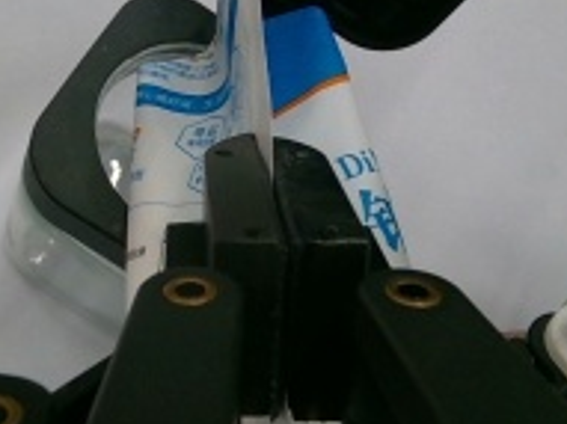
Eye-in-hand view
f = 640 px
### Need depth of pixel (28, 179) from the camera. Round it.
14cm.

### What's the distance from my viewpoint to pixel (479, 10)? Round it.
37cm.

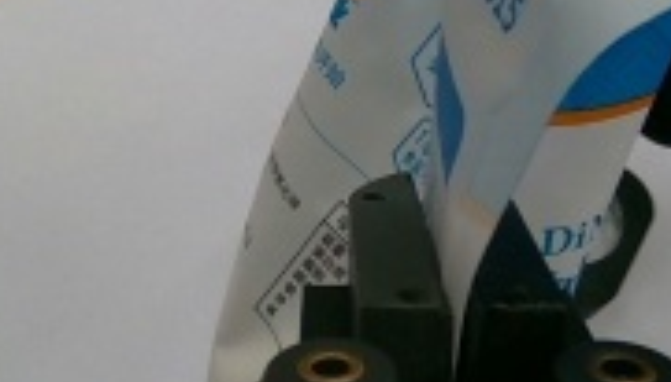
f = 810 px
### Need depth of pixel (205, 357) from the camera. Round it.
31cm.

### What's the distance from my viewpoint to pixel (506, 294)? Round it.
8cm.

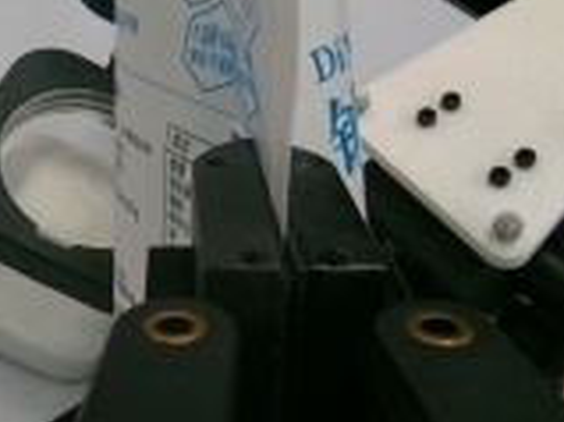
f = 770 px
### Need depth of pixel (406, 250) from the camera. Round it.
17cm.

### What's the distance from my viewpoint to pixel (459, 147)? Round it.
17cm.

